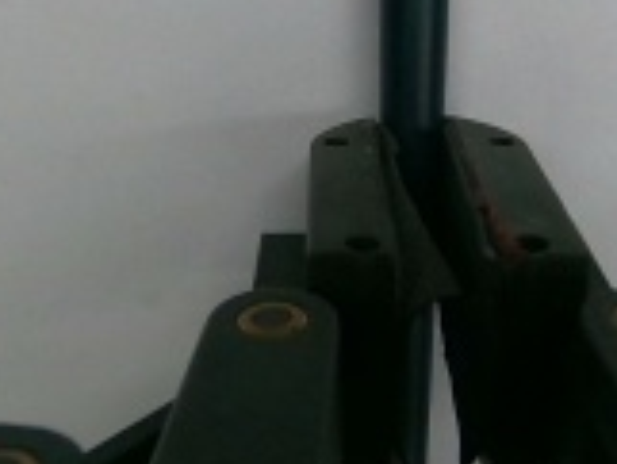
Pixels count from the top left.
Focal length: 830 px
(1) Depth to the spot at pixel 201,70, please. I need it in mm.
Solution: Its depth is about 101 millimetres.
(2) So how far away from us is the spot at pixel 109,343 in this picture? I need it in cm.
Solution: 11.1 centimetres from the camera.
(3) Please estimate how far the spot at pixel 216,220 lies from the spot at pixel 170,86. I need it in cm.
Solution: roughly 1.8 centimetres
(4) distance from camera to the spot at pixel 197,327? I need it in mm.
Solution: The camera is 110 millimetres from the spot at pixel 197,327.
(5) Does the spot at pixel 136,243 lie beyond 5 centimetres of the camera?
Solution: Yep.
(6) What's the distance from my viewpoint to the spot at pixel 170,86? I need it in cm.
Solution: Roughly 10.2 centimetres from the viewpoint.
